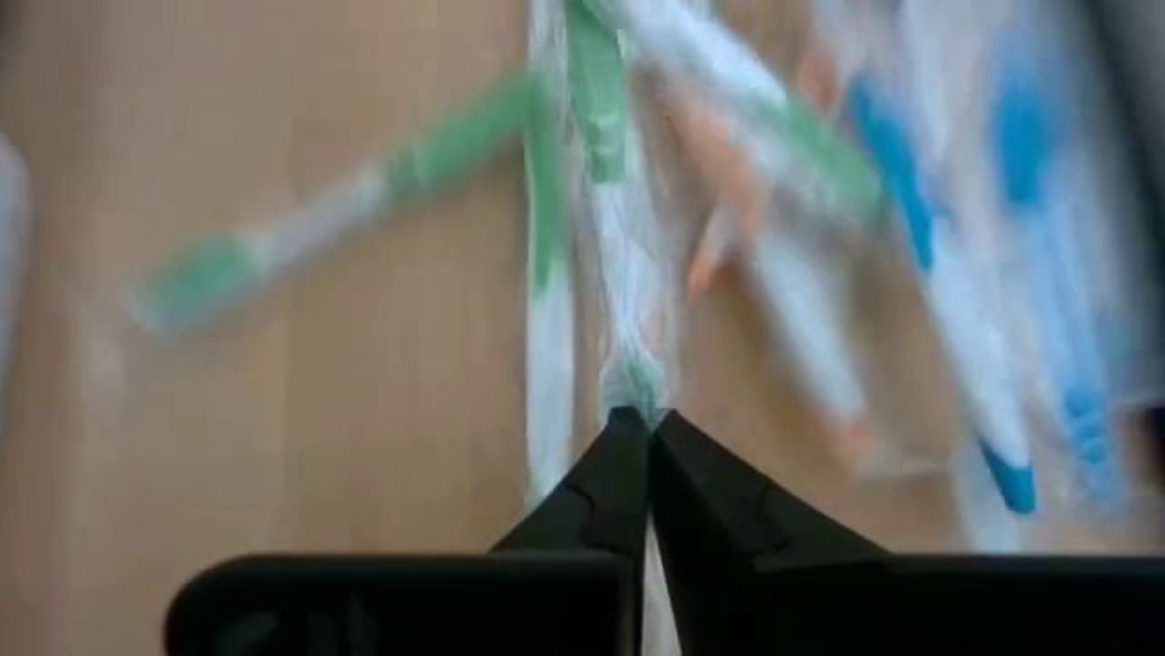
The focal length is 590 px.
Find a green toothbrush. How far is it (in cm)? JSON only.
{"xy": [232, 263], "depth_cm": 15.4}
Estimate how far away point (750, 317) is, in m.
0.18
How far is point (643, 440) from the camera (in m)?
0.09
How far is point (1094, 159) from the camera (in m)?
0.20
